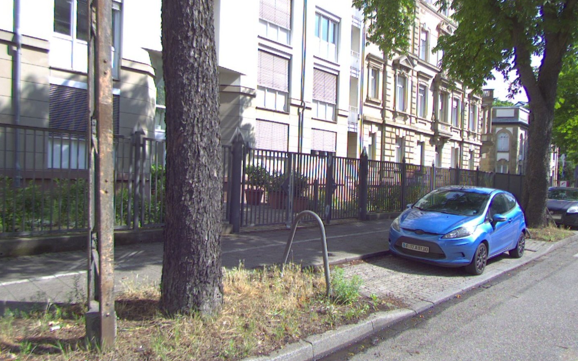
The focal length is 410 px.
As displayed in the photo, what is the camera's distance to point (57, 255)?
6271mm

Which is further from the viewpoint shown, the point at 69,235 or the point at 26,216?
the point at 26,216

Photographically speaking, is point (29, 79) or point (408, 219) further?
point (29, 79)

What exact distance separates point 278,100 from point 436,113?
16.2 meters

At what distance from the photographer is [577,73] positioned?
18442mm

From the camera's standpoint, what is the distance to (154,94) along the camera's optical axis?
53.1ft

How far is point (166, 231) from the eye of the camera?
148 inches

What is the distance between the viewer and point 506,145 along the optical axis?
4651cm

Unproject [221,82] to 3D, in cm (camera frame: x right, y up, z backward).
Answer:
(-67, 92, -400)

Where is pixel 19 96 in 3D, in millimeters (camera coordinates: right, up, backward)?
(-7551, 2271, -11098)

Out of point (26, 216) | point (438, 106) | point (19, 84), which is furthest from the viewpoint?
point (438, 106)

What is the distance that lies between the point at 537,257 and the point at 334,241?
4.46 metres

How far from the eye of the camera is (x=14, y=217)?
6549mm

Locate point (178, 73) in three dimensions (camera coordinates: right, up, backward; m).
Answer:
(-1.01, 0.94, -3.69)

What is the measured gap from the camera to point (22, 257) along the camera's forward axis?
6.08 meters

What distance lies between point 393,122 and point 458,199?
55.6ft

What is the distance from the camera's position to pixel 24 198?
11.3 m

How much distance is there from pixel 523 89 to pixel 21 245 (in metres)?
13.1

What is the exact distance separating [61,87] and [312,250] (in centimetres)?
934

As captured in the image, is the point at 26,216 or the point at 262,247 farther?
the point at 26,216

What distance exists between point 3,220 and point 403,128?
78.5 ft

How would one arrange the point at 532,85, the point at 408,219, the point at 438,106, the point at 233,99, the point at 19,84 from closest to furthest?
the point at 408,219, the point at 19,84, the point at 532,85, the point at 233,99, the point at 438,106

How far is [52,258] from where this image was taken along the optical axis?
240 inches
